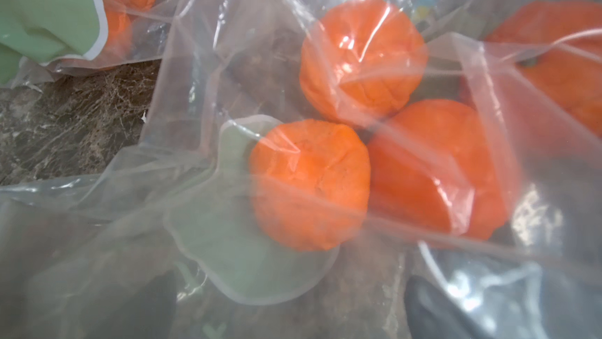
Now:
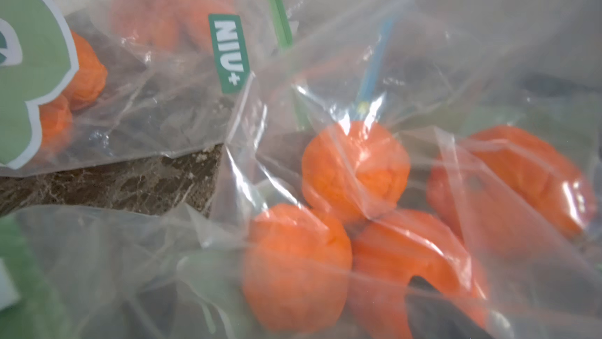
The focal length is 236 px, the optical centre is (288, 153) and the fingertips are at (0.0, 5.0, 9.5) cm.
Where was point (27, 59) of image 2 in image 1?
out of view
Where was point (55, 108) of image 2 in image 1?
[116, 2]
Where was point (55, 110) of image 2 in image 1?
[117, 3]
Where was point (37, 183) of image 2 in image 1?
[107, 86]
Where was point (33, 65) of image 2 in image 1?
out of view
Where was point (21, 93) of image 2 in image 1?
out of view
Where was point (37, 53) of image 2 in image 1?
out of view
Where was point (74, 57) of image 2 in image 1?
out of view
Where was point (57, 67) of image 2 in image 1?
out of view
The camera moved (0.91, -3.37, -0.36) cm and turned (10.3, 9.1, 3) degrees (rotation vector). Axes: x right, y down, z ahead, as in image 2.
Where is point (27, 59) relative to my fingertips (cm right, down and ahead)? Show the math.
Match in image 1: out of view, so can't triangulate
Depth by eye ≈ 16.4 cm
Right of the camera ≈ -18.2 cm
Down from the camera ≈ -6.2 cm
From the fingertips = (right, down, depth) - fingertips = (-18.2, -6.2, 16.4) - (0.0, 5.0, 9.5) = (-18.2, -11.2, 6.9) cm
Between the fingers? no
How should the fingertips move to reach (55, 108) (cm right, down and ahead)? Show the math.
Match in image 1: (116, 2)
Lens distortion: small, but non-square pixels can throw off triangulation
Depth by eye ≈ 18.3 cm
Right of the camera ≈ -18.1 cm
Down from the camera ≈ -3.3 cm
From the fingertips = (right, down, depth) - fingertips = (-18.1, -3.3, 18.3) - (0.0, 5.0, 9.5) = (-18.1, -8.3, 8.8) cm
Between the fingers? no
